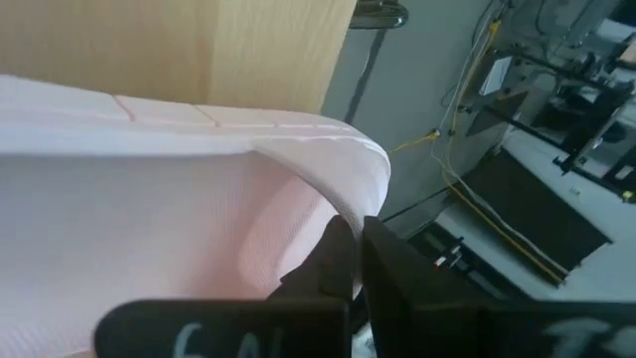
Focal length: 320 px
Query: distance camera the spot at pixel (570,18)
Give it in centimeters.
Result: around 241.6 cm
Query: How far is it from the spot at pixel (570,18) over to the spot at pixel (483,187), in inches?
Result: around 90.8 in
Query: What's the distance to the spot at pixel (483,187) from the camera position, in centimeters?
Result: around 428.4 cm
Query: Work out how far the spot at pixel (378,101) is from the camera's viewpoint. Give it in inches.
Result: around 79.4 in
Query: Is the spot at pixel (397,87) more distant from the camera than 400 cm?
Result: nope
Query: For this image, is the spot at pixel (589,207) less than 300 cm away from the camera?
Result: nope
